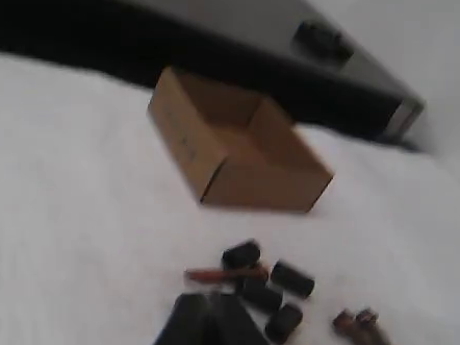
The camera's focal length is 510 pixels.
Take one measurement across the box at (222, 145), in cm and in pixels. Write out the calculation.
Actual size ≈ 18.1 cm
Opposite edges: (157, 126), (331, 177)
Size in the image = √((331 − 157)² + (177 − 126)²) = 181 px
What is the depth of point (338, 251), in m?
0.50
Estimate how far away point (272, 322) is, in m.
0.36
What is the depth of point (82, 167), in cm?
42.8
